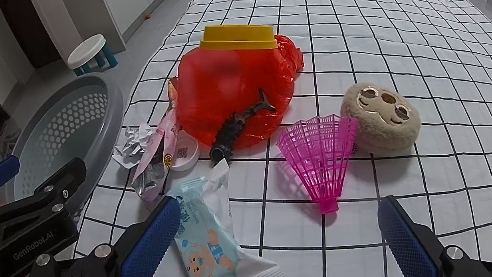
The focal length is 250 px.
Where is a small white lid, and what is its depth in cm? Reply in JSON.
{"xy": [186, 154], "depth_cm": 21.4}
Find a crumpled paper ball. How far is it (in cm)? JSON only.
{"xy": [132, 142], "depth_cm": 20.9}
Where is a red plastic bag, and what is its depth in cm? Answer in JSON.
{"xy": [234, 92], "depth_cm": 20.7}
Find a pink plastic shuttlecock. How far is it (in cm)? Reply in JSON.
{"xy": [318, 160], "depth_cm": 18.4}
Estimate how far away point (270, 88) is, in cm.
21.6
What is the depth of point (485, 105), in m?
0.236
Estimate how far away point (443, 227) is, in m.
0.163
